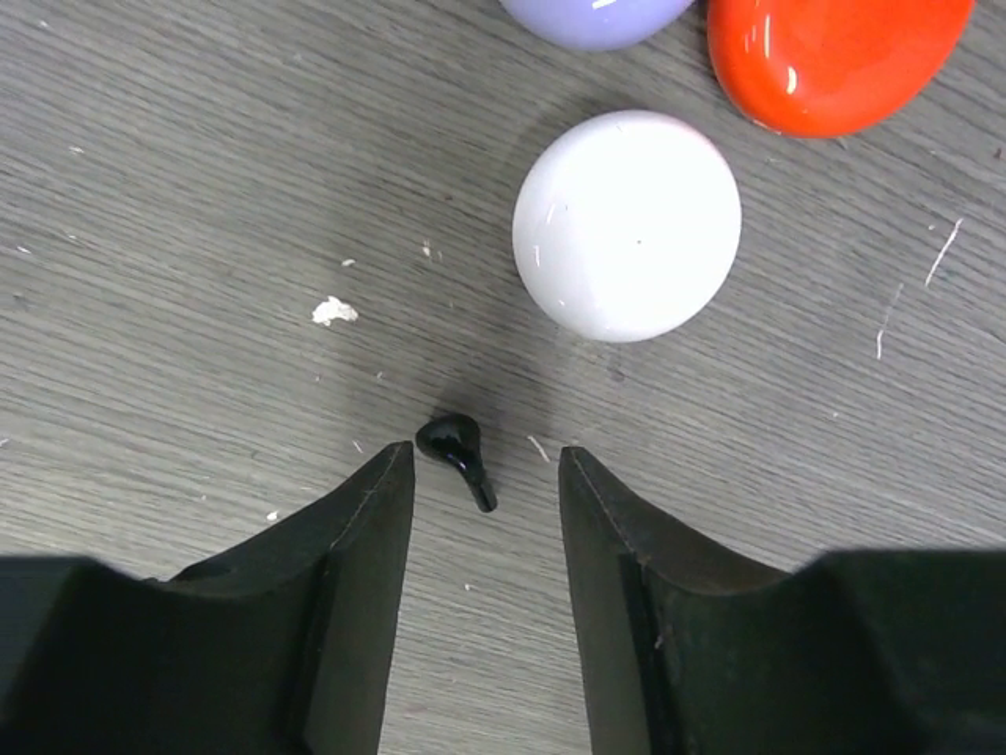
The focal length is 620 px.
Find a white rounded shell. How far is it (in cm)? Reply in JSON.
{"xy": [626, 225], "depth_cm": 12.8}
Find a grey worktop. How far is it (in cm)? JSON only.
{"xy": [189, 236], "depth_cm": 14.0}
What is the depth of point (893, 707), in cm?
2.9
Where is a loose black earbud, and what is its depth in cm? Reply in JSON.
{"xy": [458, 453], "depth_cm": 16.2}
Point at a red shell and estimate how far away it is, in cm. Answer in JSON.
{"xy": [833, 57], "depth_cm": 11.6}
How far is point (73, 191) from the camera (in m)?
0.134
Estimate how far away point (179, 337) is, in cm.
14.9
